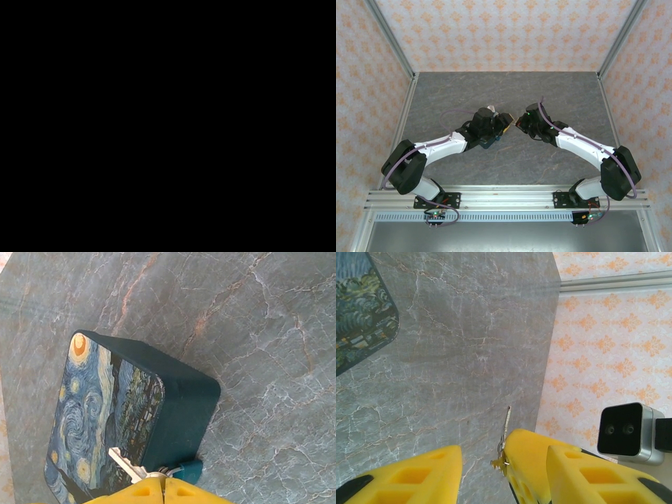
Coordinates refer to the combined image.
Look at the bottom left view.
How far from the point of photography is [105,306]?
34.5 centimetres

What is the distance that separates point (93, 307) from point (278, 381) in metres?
0.260

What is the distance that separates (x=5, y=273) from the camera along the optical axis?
595mm

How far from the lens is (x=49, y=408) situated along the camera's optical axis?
17.65 inches

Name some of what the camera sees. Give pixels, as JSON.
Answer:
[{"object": "key", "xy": [135, 471]}]

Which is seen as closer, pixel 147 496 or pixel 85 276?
pixel 147 496

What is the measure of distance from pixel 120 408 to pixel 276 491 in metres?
0.132

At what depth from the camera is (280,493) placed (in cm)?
19.6

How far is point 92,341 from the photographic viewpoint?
9.02 inches

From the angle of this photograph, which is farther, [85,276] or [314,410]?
[85,276]

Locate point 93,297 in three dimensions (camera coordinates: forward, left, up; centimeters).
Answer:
(36.3, 9.9, 10.6)

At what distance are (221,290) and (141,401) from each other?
12.0 cm

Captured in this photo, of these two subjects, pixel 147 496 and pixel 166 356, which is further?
pixel 166 356

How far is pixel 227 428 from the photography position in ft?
0.745

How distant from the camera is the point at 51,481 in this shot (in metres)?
0.279

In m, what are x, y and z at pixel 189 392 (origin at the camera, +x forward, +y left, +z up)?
(0.198, -0.016, -0.011)

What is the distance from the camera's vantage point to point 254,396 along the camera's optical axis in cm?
21.2

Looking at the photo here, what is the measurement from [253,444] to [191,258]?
0.175m
